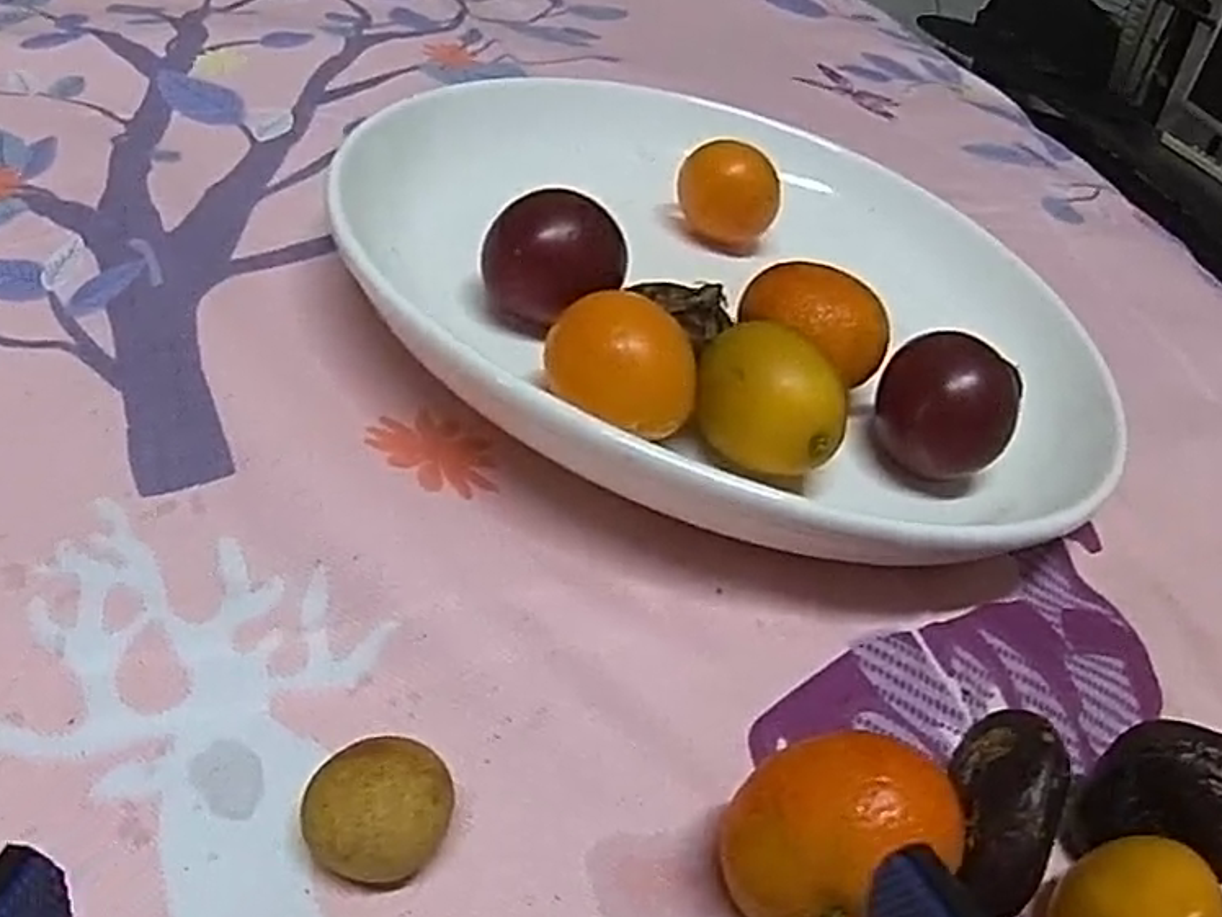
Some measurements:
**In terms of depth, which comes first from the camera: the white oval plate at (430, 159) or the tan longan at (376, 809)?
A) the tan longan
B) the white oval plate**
A)

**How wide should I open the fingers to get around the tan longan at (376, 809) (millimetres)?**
24 mm

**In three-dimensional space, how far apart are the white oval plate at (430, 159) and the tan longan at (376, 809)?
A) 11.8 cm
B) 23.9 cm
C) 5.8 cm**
B)

